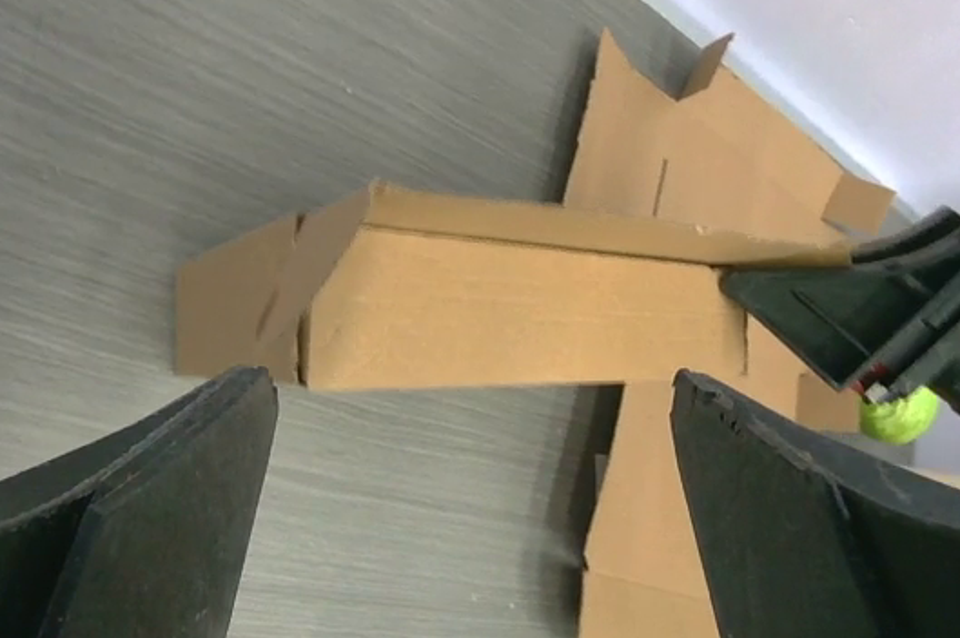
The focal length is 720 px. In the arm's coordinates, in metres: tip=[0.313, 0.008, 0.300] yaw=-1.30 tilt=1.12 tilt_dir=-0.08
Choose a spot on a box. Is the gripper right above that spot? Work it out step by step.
Box: pixel (400, 289)
Going straight down, the gripper lands at: (168, 387)
Offset right in the image ~ 0.041 m
Offset up in the image ~ 0.035 m
Image right, in the arm's axes = (cos(yaw), sin(yaw)) = (cos(-1.30), sin(-1.30)) = (0.267, -0.964)
Image up, in the arm's axes = (-sin(yaw), cos(yaw)) = (0.964, 0.267)
Move = offset right * image right + offset up * image up = 0.041 * (0.267, -0.964) + 0.035 * (0.964, 0.267) = (0.045, -0.030) m
Goal = tip + move = (0.313, 0.008) + (0.045, -0.030) = (0.358, -0.022) m
Length of the move = sqrt(0.045**2 + (-0.030)**2) = 0.054 m
Lined up (within 0.02 m)? 0.054 >= 0.02, so no
